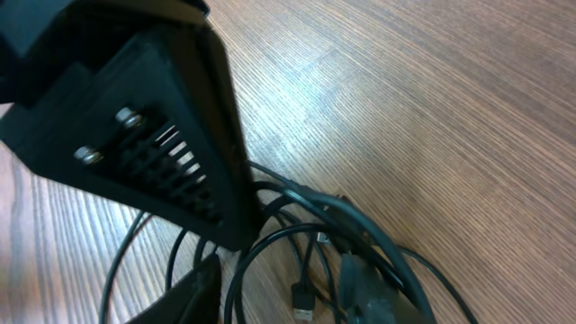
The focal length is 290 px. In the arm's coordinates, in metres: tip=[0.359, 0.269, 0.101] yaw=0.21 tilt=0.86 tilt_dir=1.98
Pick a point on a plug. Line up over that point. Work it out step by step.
Plug: at (302, 293)
Spot straight below the gripper: (322, 277)
Error right in the image ≈ -0.011 m
Error up in the image ≈ -0.010 m
Image right, in the arm's axes = (cos(yaw), sin(yaw)) = (cos(0.21), sin(0.21)) = (0.978, 0.208)
Image up, in the arm's axes = (-sin(yaw), cos(yaw)) = (-0.208, 0.978)
Move = error right × image right + error up × image up = -0.011 × (0.978, 0.208) + (-0.010) × (-0.208, 0.978) = (-0.009, -0.012) m
Target = tip + move = (0.359, 0.269) + (-0.009, -0.012) = (0.350, 0.257) m
Distance to move = √((-0.009)² + (-0.012)²) = 0.015 m
Lined up before moving (within 0.02 m)? 0.015 < 0.02, so yes
